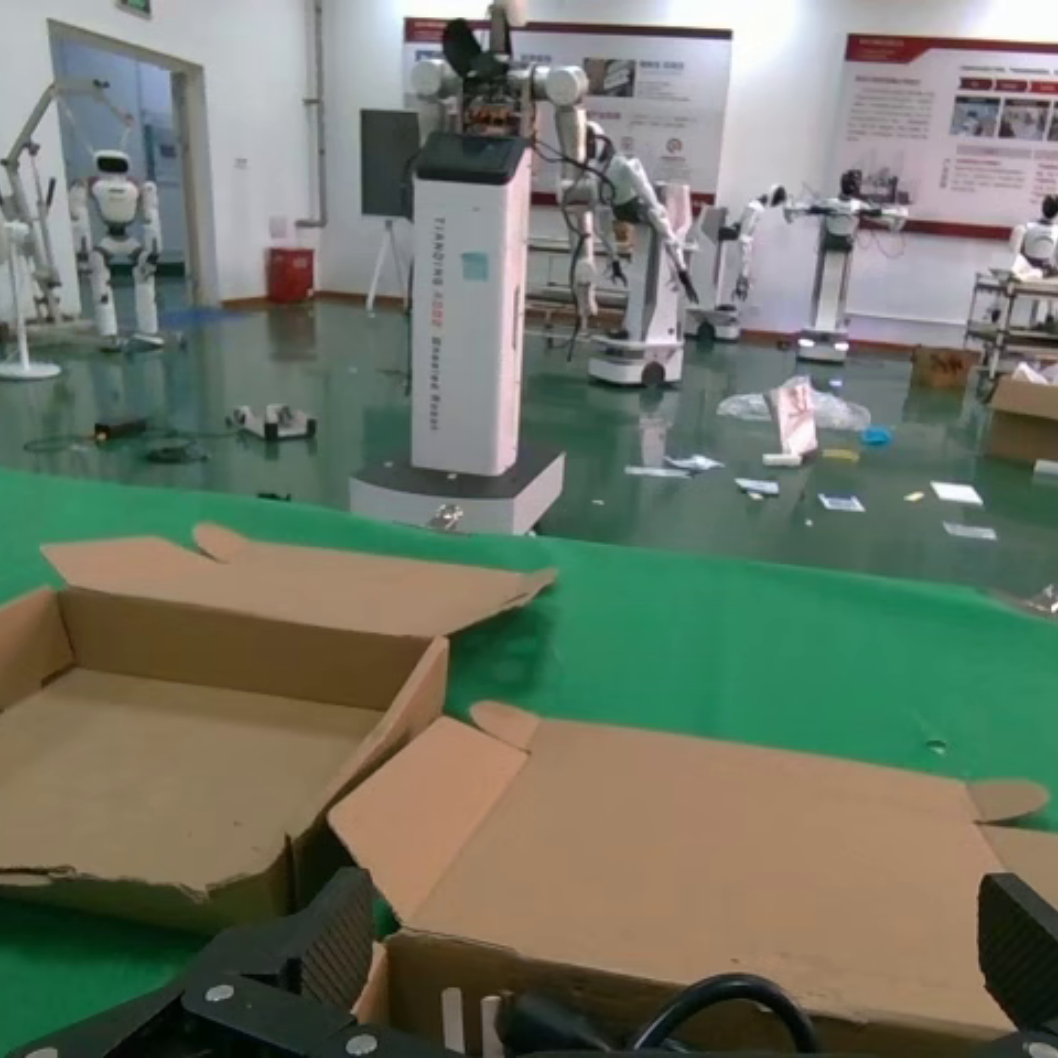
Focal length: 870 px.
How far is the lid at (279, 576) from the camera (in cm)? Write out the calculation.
True size ≈ 31.3 cm
Opposite edges: (45, 546), (515, 608)
Size in the image = sqrt((515 - 45)^2 + (608 - 546)^2) = 474 px
Depth = focal length * true size / size in the image = 870 * 31.3 / 474 = 57.4 cm
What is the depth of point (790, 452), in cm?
422.3
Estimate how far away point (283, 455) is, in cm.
370.0
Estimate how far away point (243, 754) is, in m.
0.457
